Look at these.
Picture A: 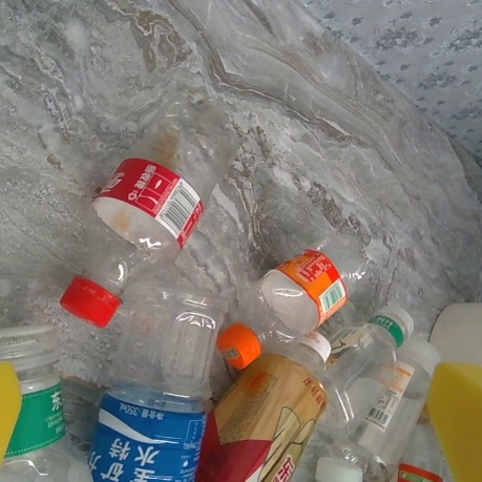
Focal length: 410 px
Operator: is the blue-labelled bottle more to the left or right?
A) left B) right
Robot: A
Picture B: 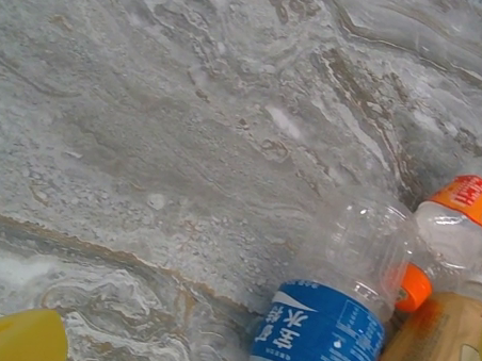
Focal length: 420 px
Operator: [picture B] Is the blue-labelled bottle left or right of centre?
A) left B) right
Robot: B
